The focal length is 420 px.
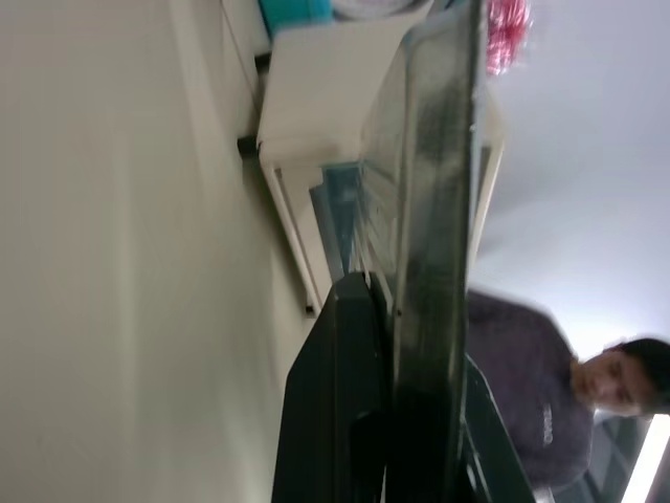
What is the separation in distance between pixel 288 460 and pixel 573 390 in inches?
42.99

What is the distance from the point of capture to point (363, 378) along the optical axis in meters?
0.061

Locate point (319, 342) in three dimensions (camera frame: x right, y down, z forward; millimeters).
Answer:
(-3, 15, 68)

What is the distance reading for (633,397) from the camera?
896 mm

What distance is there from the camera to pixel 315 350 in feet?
0.220

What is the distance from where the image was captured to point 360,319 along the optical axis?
0.069 metres

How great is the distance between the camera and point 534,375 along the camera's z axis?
943mm

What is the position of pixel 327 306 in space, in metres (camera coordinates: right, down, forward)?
(-0.001, 0.010, 0.076)

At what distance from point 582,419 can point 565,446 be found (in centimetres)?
7.4

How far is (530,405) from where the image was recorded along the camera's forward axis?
932 millimetres

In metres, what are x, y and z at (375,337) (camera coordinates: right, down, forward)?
(0.006, 0.013, 0.066)

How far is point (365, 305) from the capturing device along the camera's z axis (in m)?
0.072

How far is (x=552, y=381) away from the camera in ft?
3.102

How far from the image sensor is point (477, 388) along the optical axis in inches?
2.57

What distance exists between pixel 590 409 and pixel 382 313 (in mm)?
1114
